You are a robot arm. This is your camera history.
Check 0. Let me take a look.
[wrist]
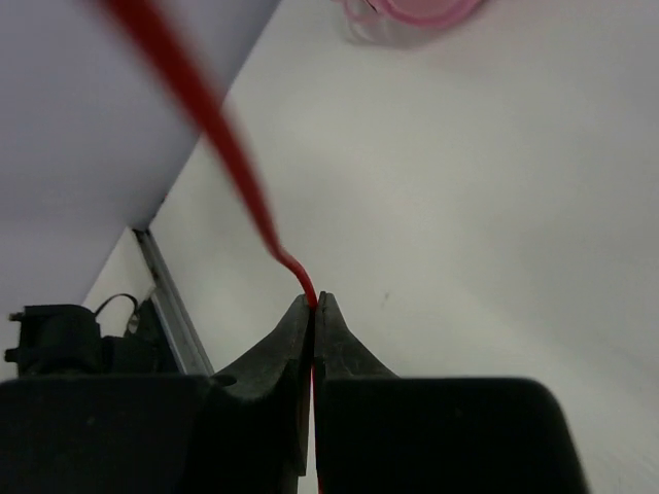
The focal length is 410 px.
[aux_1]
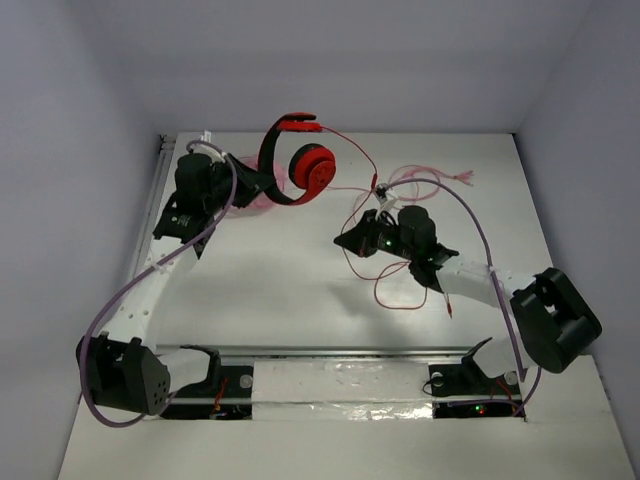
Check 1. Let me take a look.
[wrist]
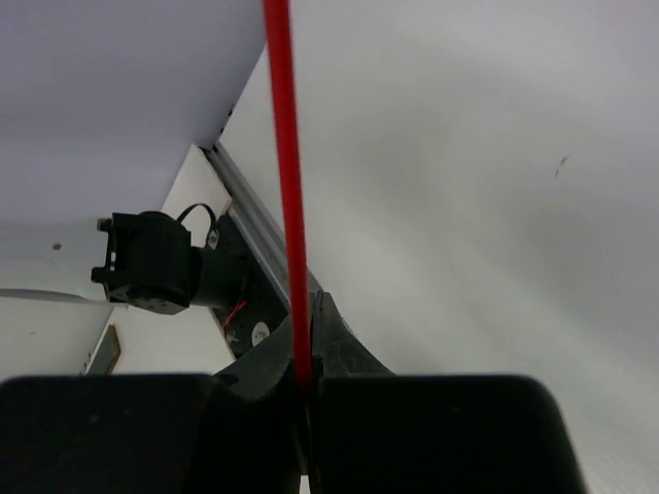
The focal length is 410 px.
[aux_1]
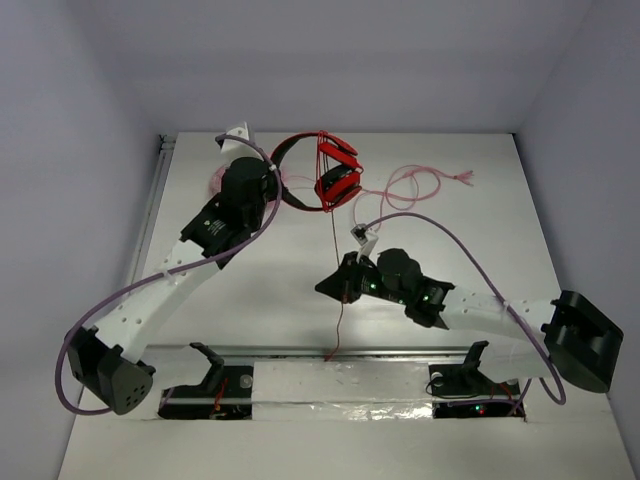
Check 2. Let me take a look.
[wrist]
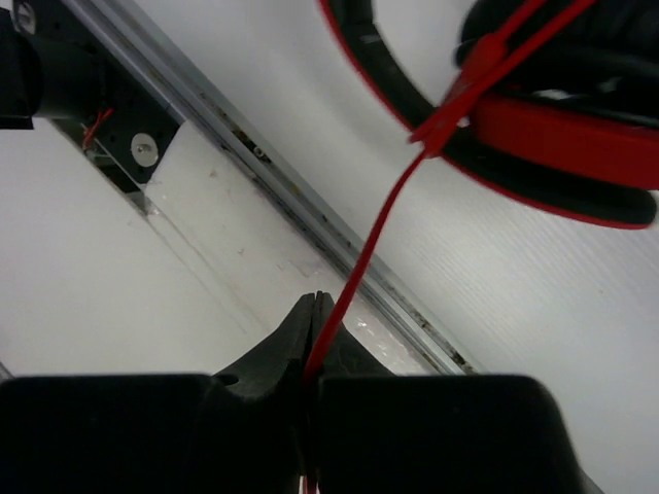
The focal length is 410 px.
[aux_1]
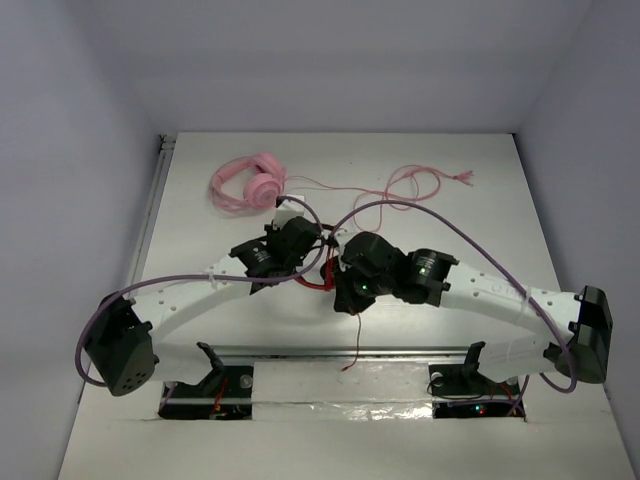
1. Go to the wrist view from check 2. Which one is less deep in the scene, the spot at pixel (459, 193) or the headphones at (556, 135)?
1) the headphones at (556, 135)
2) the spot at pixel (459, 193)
1) the headphones at (556, 135)
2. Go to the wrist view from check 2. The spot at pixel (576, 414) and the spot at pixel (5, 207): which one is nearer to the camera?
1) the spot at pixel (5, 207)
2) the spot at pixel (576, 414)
2) the spot at pixel (576, 414)
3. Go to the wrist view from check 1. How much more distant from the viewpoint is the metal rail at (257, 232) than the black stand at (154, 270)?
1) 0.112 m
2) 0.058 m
1) 0.112 m
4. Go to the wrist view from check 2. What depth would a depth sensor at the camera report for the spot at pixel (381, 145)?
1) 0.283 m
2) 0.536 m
1) 0.283 m
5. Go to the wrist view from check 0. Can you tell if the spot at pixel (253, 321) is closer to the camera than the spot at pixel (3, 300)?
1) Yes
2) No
1) Yes
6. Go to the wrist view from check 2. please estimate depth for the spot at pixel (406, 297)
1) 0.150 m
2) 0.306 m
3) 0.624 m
2) 0.306 m
